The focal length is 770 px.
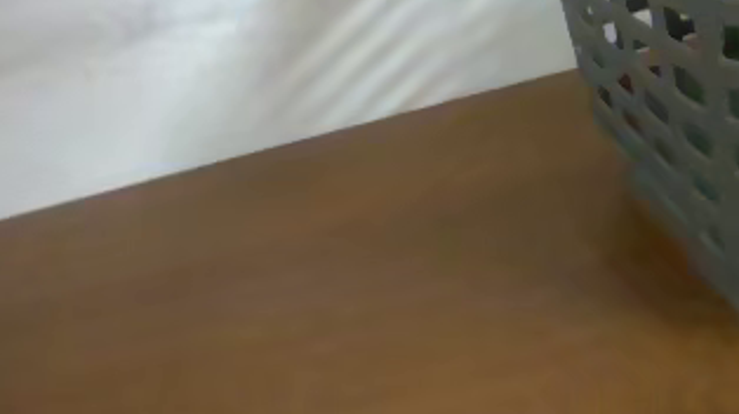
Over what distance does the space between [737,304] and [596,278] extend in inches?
2.79

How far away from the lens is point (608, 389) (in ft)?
1.05

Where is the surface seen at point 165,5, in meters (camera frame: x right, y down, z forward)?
(-0.153, -0.151, 0.580)

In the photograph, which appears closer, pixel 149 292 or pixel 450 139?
pixel 149 292

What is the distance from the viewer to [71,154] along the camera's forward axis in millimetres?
633

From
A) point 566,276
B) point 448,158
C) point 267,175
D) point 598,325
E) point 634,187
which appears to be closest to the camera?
point 598,325

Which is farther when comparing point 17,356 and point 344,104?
point 344,104

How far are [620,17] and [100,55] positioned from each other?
0.41 metres

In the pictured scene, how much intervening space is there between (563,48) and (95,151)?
389 millimetres

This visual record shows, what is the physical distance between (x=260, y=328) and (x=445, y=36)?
0.29 metres

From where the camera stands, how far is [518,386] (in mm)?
336

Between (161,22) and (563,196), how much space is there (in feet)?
1.09

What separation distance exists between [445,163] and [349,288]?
0.14 metres

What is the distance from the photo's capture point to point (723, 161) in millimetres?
284

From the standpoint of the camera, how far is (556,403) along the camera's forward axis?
32.3 centimetres

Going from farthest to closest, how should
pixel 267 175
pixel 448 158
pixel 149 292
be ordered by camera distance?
pixel 267 175 → pixel 448 158 → pixel 149 292

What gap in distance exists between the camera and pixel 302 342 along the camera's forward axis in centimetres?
40.6

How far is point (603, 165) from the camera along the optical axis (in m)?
0.48

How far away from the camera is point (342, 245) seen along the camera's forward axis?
0.48 m

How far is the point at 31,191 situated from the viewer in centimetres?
64.8

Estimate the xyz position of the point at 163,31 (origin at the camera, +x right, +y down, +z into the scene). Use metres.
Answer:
(-0.157, -0.134, 0.588)

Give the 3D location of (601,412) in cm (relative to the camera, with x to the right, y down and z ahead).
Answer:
(9.6, 8.5, 31.2)

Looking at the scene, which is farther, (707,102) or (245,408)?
(245,408)
